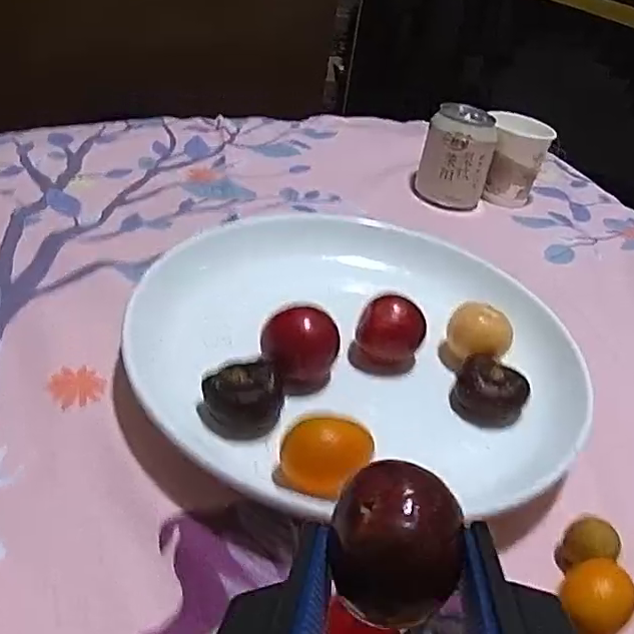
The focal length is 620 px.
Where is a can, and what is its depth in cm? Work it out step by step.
Position in the image: (460, 144)
Endpoints: (423, 146), (490, 166)
Apparent size = sqrt((490 - 423)^2 + (166 - 146)^2) = 70 px
True size ≈ 6.4 cm
Distance = focal length * true size / apparent size = 620 * 6.4 / 70 = 56.7 cm
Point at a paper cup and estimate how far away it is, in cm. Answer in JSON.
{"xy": [527, 139], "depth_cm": 54.3}
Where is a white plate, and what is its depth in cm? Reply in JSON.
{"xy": [198, 306], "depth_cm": 34.3}
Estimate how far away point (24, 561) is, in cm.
21.7
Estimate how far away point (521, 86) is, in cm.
137.9
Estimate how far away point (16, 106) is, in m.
1.018
